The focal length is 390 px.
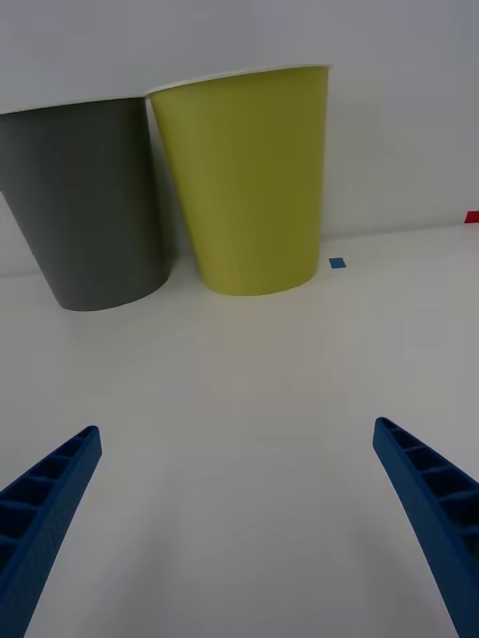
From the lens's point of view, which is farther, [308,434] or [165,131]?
[165,131]

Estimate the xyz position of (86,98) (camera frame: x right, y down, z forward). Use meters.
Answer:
(-0.199, -0.292, 0.509)

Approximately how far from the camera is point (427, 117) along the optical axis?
0.528 metres

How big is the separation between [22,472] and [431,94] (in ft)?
2.045

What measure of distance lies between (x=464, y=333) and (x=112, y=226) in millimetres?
380

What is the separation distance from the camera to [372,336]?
36.3cm

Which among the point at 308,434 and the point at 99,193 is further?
the point at 99,193

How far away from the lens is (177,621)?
17.8 centimetres

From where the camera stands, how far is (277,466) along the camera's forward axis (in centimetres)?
24.7

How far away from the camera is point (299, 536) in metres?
0.205

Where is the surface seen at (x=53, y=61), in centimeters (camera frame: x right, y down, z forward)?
(-23.4, -32.9, 49.1)

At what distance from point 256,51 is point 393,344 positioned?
40.0cm

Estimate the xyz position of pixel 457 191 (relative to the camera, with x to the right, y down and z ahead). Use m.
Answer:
(0.330, -0.193, 0.584)

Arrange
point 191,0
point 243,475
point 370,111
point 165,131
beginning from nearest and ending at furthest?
1. point 243,475
2. point 165,131
3. point 191,0
4. point 370,111

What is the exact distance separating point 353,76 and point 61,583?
59.3 centimetres

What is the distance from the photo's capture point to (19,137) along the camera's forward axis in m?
0.375

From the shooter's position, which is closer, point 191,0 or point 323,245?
point 191,0

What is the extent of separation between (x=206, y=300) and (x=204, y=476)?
26.1 centimetres

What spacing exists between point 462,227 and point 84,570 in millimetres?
637

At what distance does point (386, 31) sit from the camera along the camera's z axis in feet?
1.558

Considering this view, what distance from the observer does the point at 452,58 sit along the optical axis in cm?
49.1

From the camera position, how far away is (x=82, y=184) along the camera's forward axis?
1.351 feet

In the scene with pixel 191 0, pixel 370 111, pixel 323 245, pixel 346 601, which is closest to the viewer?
pixel 346 601
